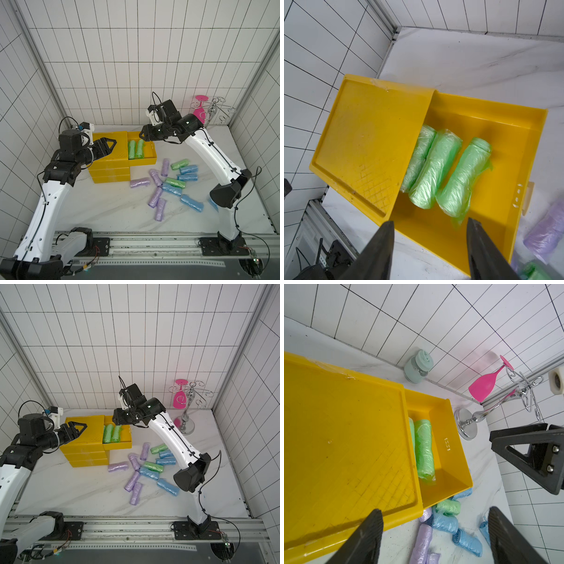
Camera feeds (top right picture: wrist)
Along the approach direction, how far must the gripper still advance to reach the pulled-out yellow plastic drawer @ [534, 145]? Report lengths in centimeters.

9.4 centimeters

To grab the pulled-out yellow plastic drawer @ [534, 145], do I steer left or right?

right

